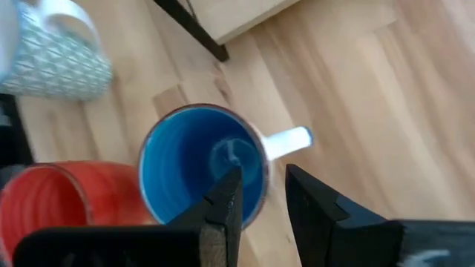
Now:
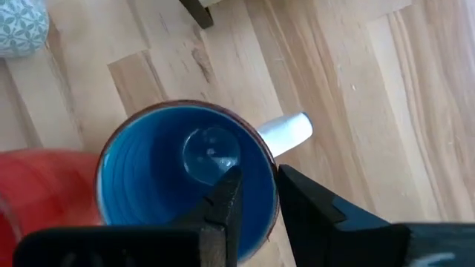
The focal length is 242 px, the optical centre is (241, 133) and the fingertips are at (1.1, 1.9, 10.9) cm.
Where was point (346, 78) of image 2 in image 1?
[347, 88]
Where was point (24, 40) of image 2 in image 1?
[96, 86]
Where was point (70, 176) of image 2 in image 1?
[120, 180]
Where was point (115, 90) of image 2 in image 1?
[156, 117]
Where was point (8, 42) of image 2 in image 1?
[87, 88]
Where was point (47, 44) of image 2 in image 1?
[110, 88]
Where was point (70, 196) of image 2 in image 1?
[119, 194]
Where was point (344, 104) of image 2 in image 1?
[348, 111]
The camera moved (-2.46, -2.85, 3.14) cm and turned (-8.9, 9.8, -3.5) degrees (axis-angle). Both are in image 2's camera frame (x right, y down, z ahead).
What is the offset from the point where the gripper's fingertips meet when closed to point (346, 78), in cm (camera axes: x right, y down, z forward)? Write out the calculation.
Match in image 1: (347, 88)
Lens distortion: small
Without the rotation = (347, 88) rotated by (8.9, -9.8, 3.5) degrees = (307, 57)
Parallax in x = 307 - 346 = -39 px
Pixels from centre = 307 - 241 = 66 px
Depth = (focal length * move right - pixels from centre * move ahead) / parallax = (242 * (-2.46) - 66 * 3.14) / (-39) = (-595.32 - 207.24) / (-39) = -802.56 / (-39) = 20.6 cm
Right of the camera = (x - centre x) * depth / focal length = (346 - 241) * 20.6 / 242 = 8.9 cm
Down from the camera = (y - centre y) * depth / focal length = (78 - 133) * 20.6 / 242 = -4.7 cm
From the fingertips = (right, down, depth) - fingertips = (8.9, -4.7, 20.6) - (1.1, 1.9, 10.9) = (7.8, -6.6, 9.7) cm
Would closing now pinch that exact spot? no
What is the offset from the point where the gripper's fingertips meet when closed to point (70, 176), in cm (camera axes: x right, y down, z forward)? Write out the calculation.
Match in image 1: (120, 180)
Lens distortion: small
Without the rotation = (120, 180) rotated by (8.9, -9.8, 3.5) degrees = (64, 135)
Parallax in y = 135 - 176 = -41 px
Pixels from centre = 135 - 133 = 2 px
Depth = (focal length * move down - pixels from centre * move ahead) / parallax = (242 * (-2.85) - 2 * 3.14) / (-41) = (-689.7 - 6.28) / (-41) = -695.98 / (-41) = 17.0 cm
Right of the camera: about -12.2 cm
Down from the camera: about 3.1 cm
From the fingertips = (right, down, depth) - fingertips = (-12.2, 3.1, 17.0) - (1.1, 1.9, 10.9) = (-13.3, 1.2, 6.1) cm
Would closing now pinch that exact spot? no
